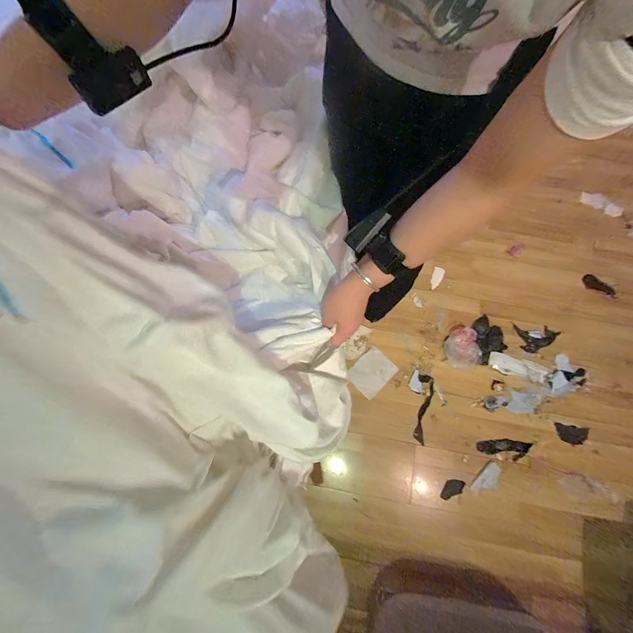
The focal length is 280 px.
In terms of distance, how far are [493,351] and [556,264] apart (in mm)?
457

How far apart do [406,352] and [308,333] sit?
786mm

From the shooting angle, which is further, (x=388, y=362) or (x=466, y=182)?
(x=388, y=362)

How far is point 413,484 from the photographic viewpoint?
41.06 inches

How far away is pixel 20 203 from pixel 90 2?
0.638 ft

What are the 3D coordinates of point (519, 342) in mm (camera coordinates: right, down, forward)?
(786, 102, 1096)

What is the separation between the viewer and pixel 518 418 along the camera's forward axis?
1.07 m

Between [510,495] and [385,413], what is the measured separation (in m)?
0.60

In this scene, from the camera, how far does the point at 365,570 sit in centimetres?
100.5

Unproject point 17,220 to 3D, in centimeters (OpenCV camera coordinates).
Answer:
(-27.7, -8.9, 26.1)

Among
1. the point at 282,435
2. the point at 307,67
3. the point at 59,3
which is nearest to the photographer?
the point at 59,3

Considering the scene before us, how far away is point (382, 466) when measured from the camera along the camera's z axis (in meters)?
1.18

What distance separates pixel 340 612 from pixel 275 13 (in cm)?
133.0

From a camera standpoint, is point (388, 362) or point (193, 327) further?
point (388, 362)

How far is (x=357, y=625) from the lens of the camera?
902 mm

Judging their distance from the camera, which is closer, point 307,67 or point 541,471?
point 307,67

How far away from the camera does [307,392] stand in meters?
0.47

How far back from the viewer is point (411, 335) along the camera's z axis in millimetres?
1157

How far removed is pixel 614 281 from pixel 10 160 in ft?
5.37

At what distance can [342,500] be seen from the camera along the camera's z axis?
1.17 meters

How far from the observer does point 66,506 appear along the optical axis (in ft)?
1.02

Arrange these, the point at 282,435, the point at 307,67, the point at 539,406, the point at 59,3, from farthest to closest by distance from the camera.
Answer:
the point at 539,406, the point at 307,67, the point at 282,435, the point at 59,3

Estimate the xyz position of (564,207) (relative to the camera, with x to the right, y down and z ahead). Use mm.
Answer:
(1046, -460, 1191)
